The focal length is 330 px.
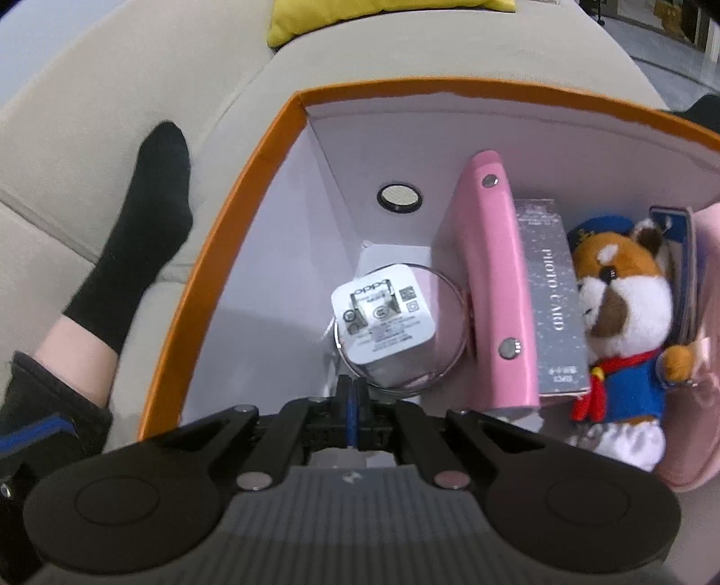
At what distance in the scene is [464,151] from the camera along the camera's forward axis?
0.391 ft

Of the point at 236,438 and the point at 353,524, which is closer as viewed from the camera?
the point at 353,524

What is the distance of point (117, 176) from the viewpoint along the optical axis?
293 mm

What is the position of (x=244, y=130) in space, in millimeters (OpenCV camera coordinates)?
(-120, -192, 318)

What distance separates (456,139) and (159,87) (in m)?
0.429

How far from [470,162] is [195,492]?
14.0cm

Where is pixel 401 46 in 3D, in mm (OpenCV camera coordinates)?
(54, -303, 303)

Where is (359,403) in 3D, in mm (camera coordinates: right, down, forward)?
(2, 30, 100)

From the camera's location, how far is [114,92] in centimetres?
27.2

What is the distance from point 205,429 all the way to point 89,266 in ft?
1.093

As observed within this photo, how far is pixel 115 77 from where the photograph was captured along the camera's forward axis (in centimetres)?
26.8

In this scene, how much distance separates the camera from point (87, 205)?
26.9 cm

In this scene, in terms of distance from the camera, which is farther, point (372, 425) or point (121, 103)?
point (121, 103)

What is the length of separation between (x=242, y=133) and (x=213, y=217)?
125 mm

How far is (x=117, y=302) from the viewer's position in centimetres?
24.2

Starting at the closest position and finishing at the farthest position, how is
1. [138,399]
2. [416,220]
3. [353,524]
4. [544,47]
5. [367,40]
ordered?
[353,524], [416,220], [138,399], [544,47], [367,40]

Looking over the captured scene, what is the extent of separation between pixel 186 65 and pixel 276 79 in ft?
0.479

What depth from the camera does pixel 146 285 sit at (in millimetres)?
263

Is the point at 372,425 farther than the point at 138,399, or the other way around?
the point at 138,399

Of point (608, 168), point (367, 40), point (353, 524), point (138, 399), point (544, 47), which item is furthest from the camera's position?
point (367, 40)

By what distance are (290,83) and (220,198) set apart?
0.194m

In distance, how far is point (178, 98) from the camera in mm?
347

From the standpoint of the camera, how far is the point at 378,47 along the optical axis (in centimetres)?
31.5
